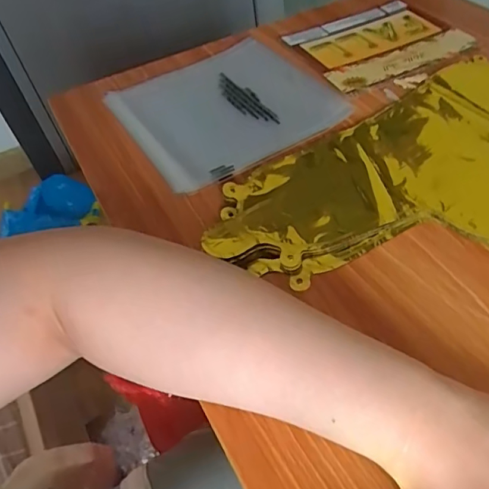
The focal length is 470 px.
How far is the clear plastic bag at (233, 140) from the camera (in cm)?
50.6
